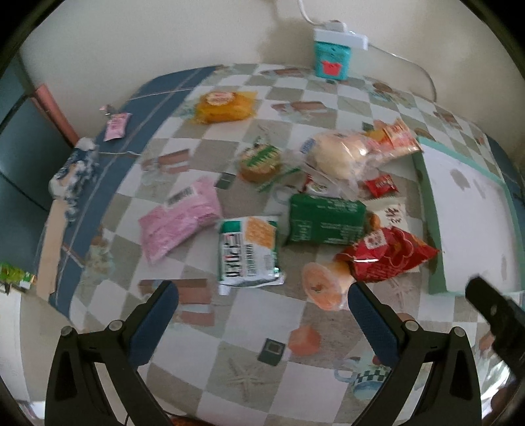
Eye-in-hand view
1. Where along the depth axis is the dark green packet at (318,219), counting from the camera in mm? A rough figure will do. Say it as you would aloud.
One hundred seventy-eight millimetres
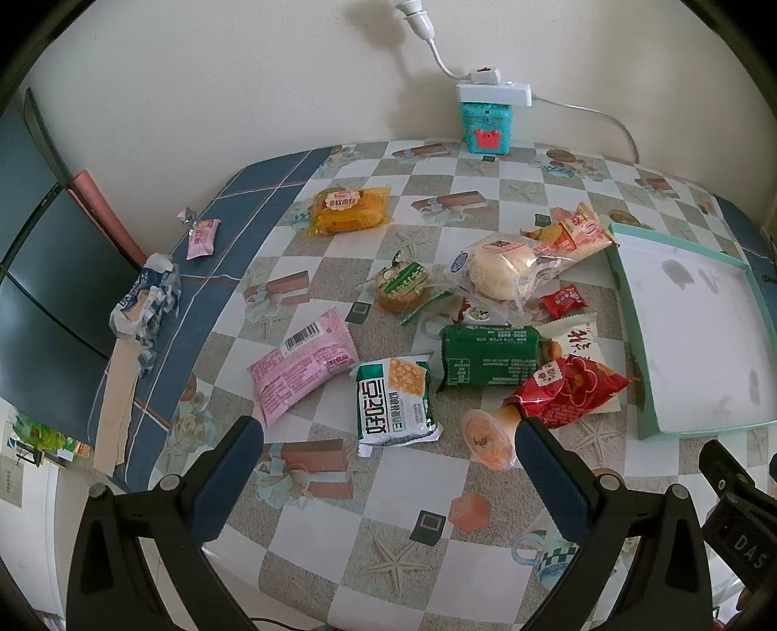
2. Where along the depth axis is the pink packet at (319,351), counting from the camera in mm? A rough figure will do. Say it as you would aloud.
Two hundred thirty-seven millimetres
